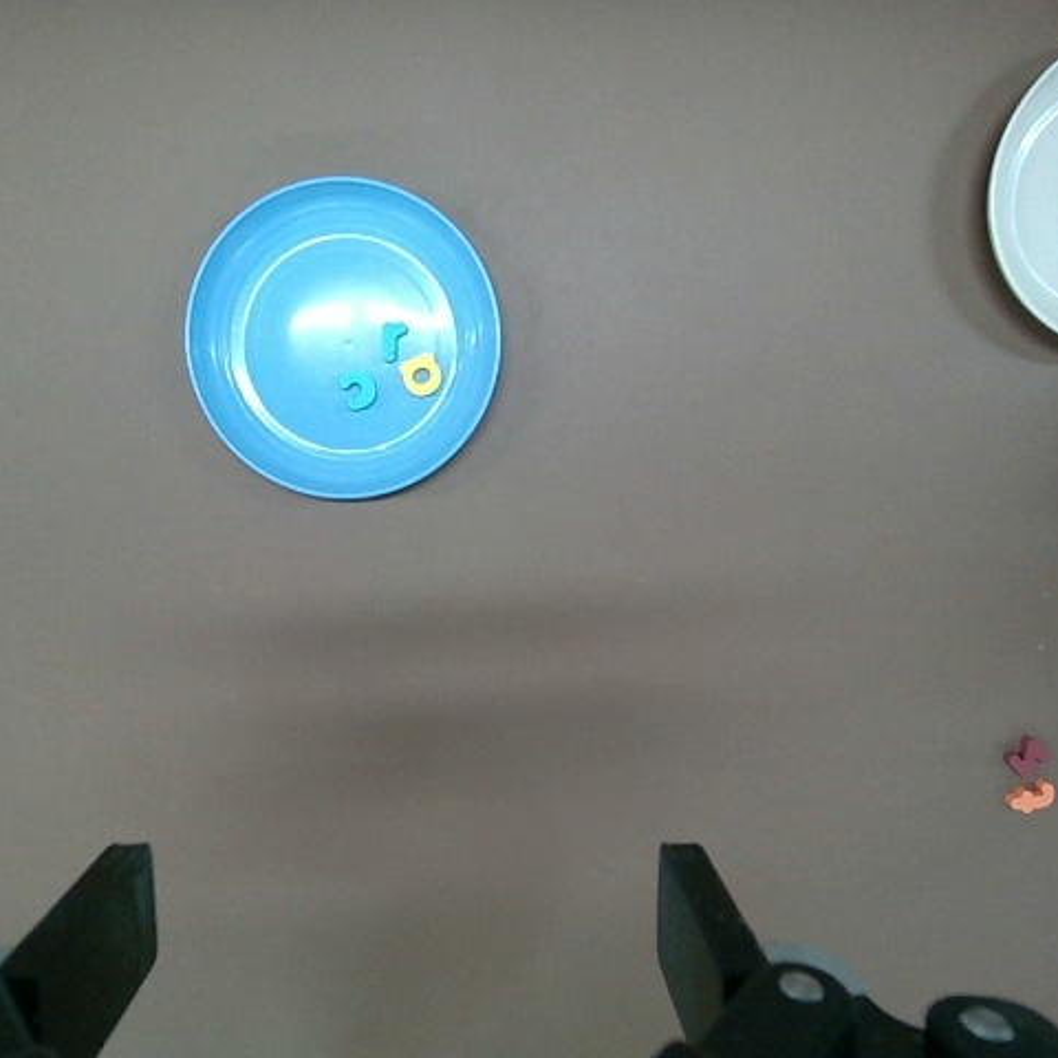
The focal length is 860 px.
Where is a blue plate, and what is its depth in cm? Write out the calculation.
Location: (340, 309)
Edges: (342, 179), (342, 497)
Apparent span = 497 − 179 = 318 px
Actual span ≈ 19.5 cm
Depth = focal length × actual span ÷ apparent span = 860 × 19.5 ÷ 318 = 52.7 cm
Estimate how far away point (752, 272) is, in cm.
54.8
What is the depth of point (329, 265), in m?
0.539
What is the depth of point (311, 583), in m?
0.577
